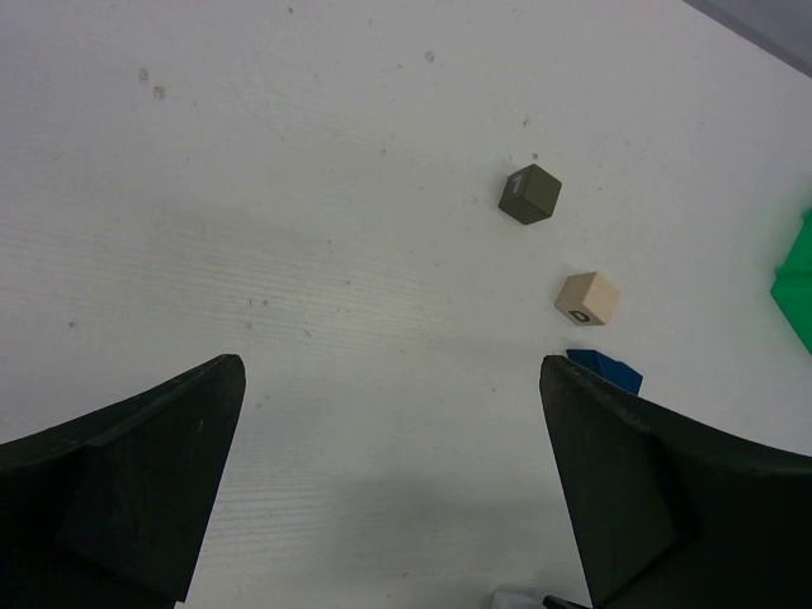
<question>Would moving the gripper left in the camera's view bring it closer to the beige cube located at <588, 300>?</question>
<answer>no</answer>
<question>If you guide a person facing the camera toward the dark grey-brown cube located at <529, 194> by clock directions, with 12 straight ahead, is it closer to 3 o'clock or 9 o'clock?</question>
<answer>9 o'clock</answer>
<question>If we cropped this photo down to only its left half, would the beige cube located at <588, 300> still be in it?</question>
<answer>no</answer>
